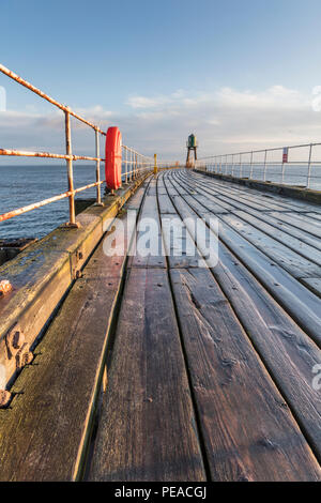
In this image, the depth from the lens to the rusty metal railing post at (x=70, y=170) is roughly 2.63 metres.
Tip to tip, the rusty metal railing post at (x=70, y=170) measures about 0.91 metres.
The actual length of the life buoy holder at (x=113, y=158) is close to 0.84 metres.
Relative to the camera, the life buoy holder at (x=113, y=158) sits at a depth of 4.70 metres.
